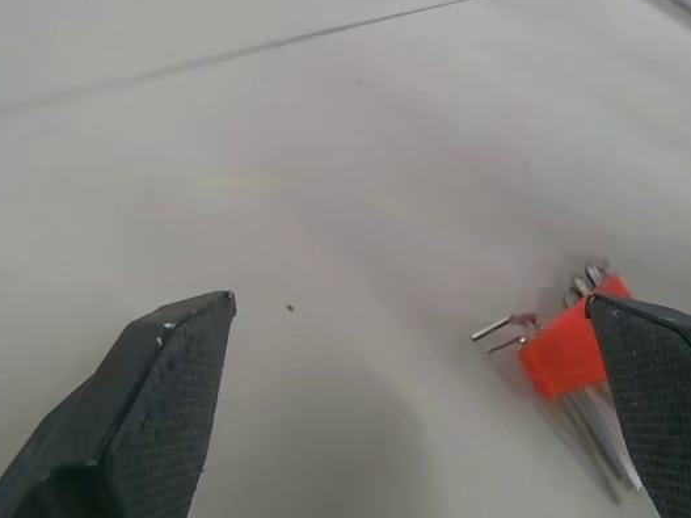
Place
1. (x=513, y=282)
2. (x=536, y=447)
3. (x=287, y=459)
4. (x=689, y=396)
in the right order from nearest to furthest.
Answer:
(x=689, y=396), (x=287, y=459), (x=536, y=447), (x=513, y=282)

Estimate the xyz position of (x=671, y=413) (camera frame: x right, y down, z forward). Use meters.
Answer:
(0.046, 0.022, 0.071)

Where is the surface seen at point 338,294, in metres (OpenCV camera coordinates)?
(-0.002, 0.009, 0.128)

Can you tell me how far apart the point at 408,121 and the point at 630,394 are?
0.436ft

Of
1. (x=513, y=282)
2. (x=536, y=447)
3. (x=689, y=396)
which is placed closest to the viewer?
(x=689, y=396)

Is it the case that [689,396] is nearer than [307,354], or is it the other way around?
[689,396]

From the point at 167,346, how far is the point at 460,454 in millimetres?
72

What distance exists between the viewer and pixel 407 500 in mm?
101

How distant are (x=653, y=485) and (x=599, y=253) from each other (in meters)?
0.120

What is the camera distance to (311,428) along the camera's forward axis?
0.334 ft

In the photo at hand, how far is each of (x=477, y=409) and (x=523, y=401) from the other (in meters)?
0.014

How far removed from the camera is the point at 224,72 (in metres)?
0.170

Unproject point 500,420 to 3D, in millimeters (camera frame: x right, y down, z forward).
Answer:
(37, 38, 121)

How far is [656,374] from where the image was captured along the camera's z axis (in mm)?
75

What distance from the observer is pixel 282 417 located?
0.100 meters

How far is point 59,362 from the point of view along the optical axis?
9.0 centimetres

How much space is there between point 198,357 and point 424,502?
0.180 ft

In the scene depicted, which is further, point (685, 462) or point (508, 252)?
point (508, 252)

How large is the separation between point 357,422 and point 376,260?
0.155ft

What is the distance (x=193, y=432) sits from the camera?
0.257 ft

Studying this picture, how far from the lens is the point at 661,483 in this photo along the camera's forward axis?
0.238ft

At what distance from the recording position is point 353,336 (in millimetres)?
122

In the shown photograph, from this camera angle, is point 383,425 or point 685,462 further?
point 383,425
